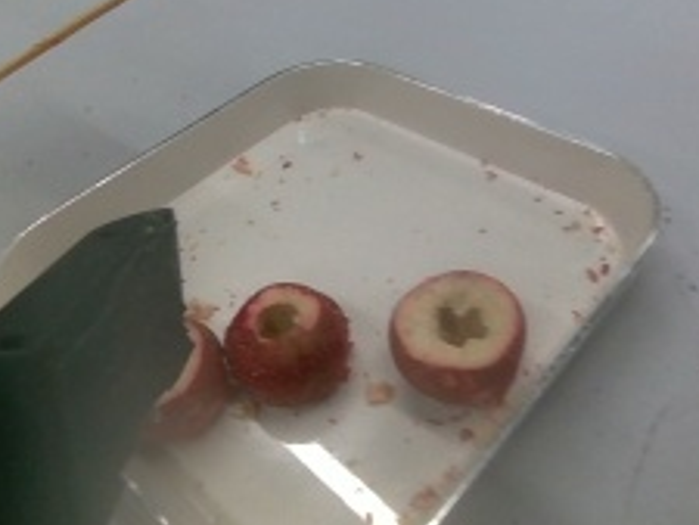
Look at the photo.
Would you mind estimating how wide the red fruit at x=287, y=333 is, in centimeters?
3.0
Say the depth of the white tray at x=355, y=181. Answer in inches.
8.9
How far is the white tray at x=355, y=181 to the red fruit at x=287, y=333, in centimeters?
7.9
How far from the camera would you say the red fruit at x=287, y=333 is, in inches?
6.2
